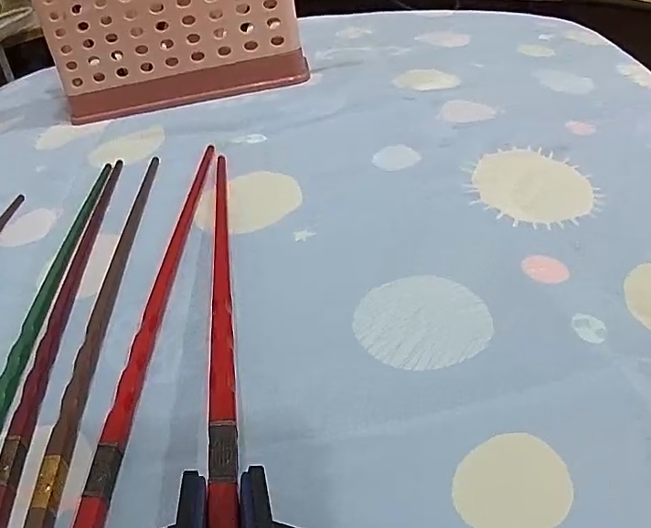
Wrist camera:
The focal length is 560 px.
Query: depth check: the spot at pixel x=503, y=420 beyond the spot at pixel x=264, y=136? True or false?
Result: false
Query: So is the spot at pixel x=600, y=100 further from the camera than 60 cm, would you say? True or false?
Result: false
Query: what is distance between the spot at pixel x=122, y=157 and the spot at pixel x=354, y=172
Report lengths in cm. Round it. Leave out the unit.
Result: 15
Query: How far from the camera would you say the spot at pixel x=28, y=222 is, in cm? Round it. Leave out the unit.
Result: 29
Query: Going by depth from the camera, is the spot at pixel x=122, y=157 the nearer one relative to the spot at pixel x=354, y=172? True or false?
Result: false
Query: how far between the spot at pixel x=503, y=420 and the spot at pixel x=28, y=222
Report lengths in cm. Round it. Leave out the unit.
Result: 26
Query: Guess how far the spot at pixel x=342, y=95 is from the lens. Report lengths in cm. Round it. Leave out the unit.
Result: 37
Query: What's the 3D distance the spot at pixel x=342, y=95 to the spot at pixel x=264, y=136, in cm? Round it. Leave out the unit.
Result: 7
